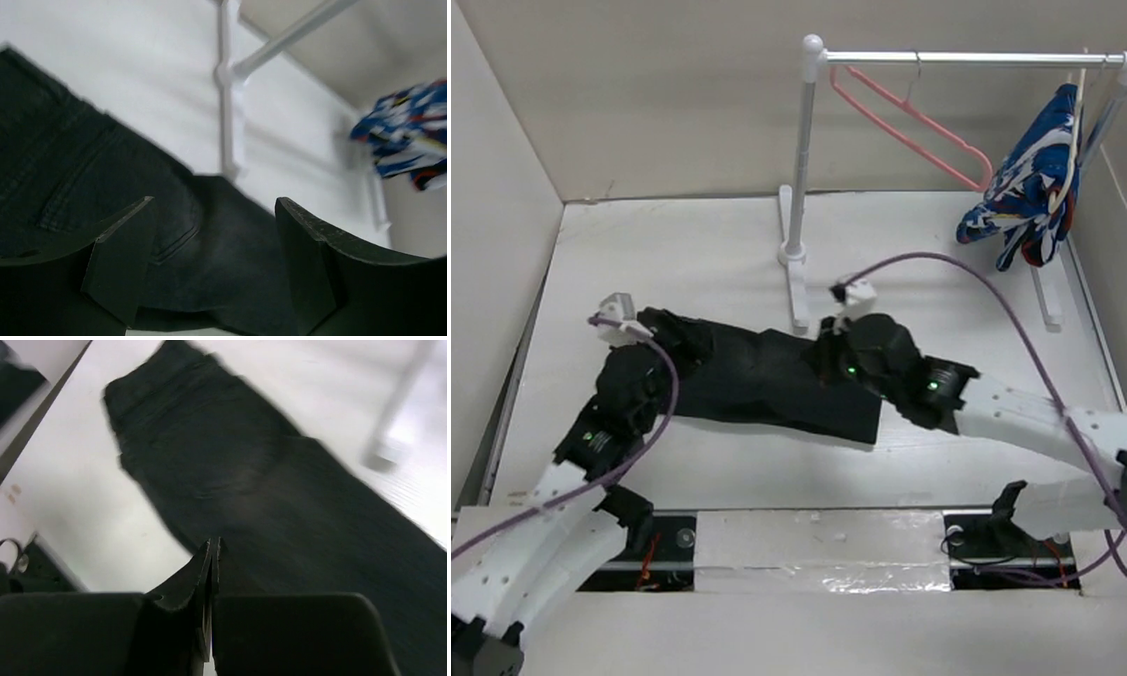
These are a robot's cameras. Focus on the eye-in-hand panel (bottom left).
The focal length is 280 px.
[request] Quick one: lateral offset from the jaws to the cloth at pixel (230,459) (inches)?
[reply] right: 0.5 in
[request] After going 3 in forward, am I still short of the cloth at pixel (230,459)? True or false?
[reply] true
